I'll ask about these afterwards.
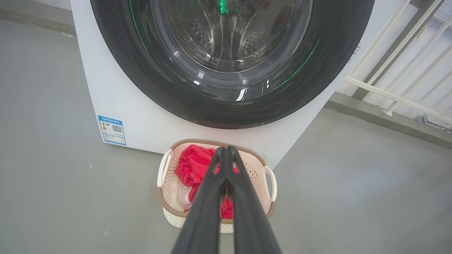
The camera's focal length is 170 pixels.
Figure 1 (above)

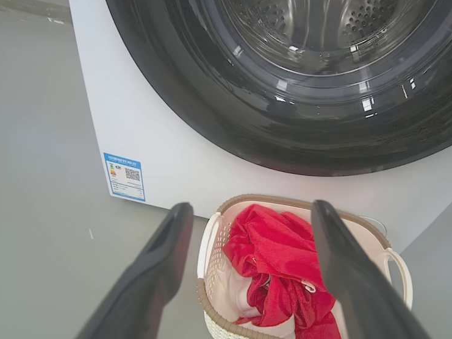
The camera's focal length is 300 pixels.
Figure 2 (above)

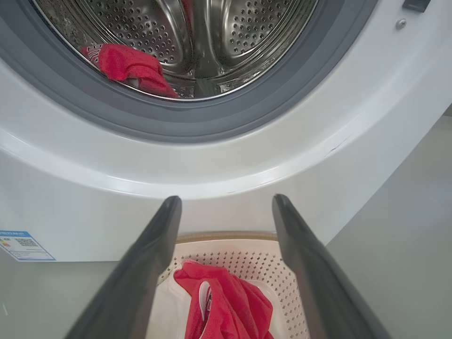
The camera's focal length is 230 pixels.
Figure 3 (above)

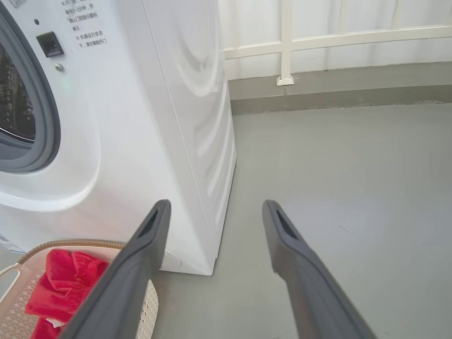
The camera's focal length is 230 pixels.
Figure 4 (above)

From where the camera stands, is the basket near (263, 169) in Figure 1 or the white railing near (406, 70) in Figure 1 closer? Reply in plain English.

The basket is in front.

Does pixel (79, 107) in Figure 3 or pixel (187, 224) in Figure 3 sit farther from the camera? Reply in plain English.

Probably pixel (187, 224) in Figure 3.

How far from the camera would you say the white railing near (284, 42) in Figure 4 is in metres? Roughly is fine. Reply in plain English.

I'd say 0.97 meters.

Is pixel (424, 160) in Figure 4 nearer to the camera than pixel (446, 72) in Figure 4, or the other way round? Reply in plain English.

Pixel (424, 160) in Figure 4 is closer.

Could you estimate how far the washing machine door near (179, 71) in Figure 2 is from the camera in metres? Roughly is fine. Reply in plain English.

Somewhere near 0.35 meters.

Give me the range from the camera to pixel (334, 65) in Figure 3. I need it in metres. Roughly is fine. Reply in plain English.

Approximately 0.21 meters.

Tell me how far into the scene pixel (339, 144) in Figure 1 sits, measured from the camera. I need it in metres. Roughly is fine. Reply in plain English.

Roughly 0.96 meters.

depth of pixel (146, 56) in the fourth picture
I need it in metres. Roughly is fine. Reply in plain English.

It's roughly 0.22 meters from the lens.

